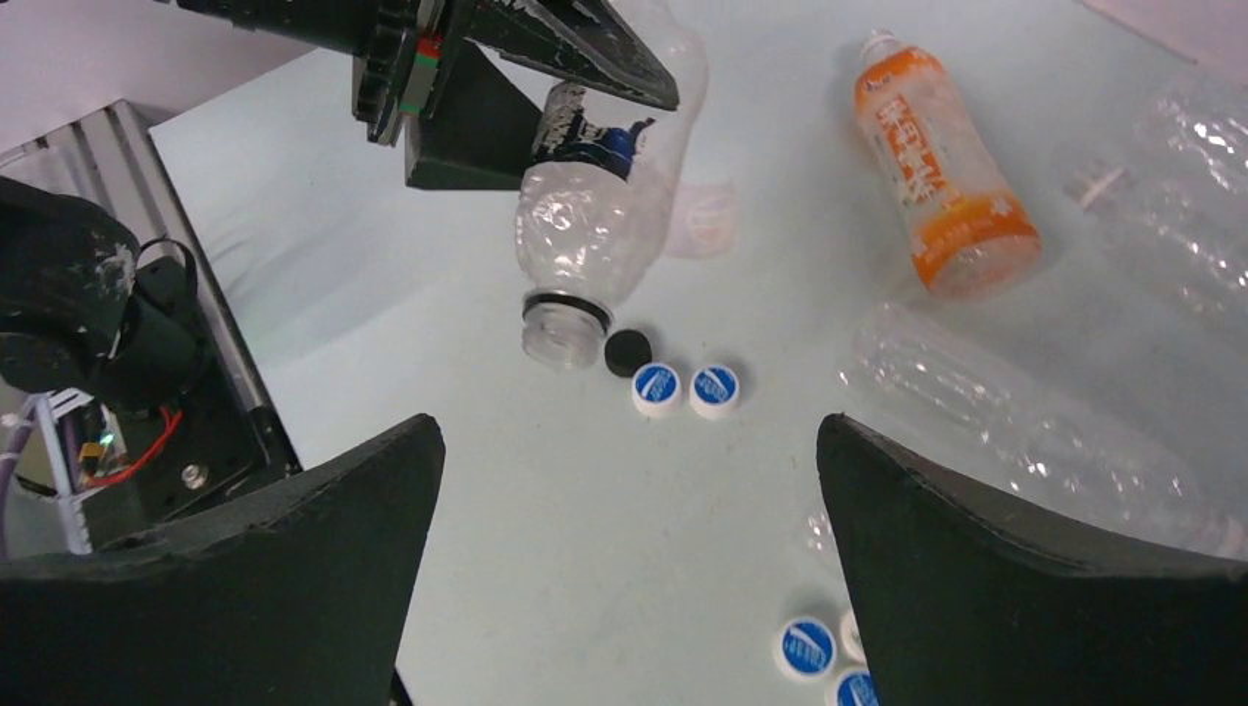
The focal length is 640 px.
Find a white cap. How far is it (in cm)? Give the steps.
Pixel: (717, 383)
Edges: (715, 365), (715, 419)
Apparent size = 419 - 365 = 54 px
True size ≈ 3.3 cm
Distance from the camera = focal length × true size / apparent size = 640 × 3.3 / 54 = 39.1 cm
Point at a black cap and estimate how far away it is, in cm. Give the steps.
Pixel: (626, 353)
Edges: (607, 367), (646, 337)
Apparent size = √((646 - 607)² + (367 - 337)²) = 49 px
True size ≈ 3.1 cm
Distance from the camera = focal length × true size / apparent size = 640 × 3.1 / 49 = 40.5 cm
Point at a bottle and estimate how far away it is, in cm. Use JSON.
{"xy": [973, 231], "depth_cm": 36.1}
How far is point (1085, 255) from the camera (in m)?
0.416
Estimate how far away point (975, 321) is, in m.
0.401
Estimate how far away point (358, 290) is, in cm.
44.8
